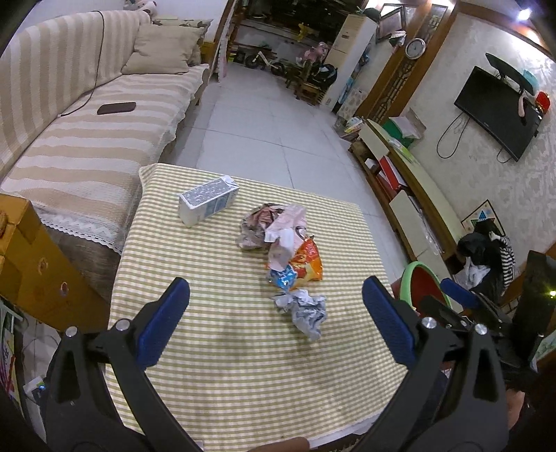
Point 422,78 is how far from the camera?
Approximately 145 cm.

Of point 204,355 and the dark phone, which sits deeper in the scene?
I'd go with the dark phone.

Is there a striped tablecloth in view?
yes

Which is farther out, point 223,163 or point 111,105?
The farther one is point 223,163.

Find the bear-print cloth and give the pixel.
The camera can't see the bear-print cloth from here.

